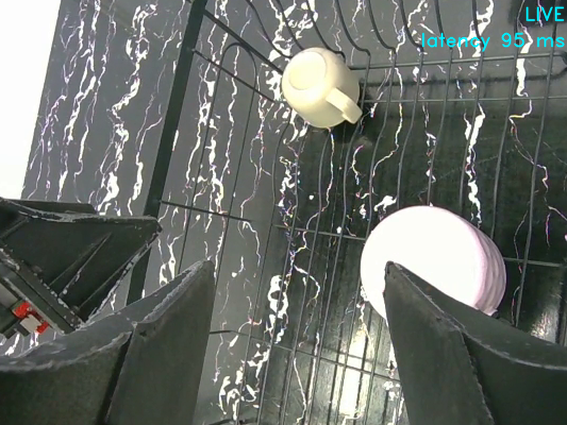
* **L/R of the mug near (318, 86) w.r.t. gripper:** right
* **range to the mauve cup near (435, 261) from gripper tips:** 5.6 inches
